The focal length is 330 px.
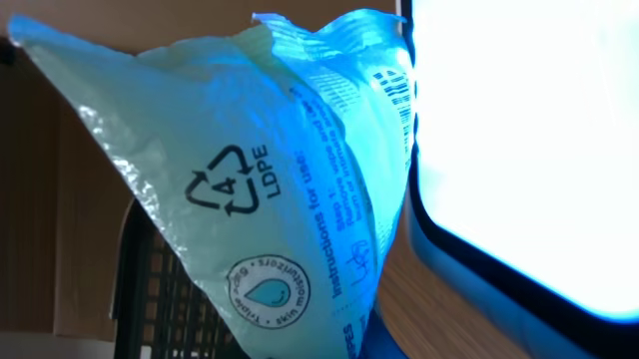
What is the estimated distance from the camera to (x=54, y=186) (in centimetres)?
83.5

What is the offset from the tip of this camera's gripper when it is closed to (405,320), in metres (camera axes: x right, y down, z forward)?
(0.061, 0.063, 0.126)

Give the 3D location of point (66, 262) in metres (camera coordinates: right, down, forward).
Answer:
(-0.685, 0.232, 0.877)

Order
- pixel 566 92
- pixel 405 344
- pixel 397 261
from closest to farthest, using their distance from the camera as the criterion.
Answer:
1. pixel 566 92
2. pixel 405 344
3. pixel 397 261

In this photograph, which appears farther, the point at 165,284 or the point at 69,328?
the point at 69,328

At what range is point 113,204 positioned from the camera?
0.854 m

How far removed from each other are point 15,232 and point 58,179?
0.188m

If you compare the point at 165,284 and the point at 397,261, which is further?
the point at 165,284

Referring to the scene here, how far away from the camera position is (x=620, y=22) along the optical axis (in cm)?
11.2

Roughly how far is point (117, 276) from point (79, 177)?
1.812ft

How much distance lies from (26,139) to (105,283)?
423 millimetres

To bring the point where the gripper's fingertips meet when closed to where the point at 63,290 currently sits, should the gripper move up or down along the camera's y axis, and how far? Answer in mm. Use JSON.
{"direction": "down", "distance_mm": 278}

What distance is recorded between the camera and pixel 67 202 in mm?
847

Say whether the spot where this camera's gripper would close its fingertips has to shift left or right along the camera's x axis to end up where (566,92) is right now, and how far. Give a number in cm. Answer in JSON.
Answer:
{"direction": "right", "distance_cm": 9.9}

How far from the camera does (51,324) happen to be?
0.904 meters

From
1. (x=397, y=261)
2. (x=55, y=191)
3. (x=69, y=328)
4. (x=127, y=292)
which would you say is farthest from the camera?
(x=69, y=328)

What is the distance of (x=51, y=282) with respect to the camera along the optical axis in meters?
0.885

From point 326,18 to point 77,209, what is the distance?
33.88 inches

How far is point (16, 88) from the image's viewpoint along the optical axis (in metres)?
0.775

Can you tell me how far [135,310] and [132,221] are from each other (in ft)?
0.423

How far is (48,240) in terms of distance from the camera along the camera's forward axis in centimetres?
86.3

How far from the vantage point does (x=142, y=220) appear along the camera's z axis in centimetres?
42.7

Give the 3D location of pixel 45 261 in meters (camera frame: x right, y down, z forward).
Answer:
(-0.738, 0.228, 0.873)

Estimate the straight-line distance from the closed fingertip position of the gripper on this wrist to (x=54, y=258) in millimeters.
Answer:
1073

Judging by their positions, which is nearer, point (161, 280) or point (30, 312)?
point (161, 280)

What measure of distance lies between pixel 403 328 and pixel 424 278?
0.044 metres

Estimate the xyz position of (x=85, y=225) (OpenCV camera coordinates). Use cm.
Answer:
(-62.0, 12.8, 86.1)
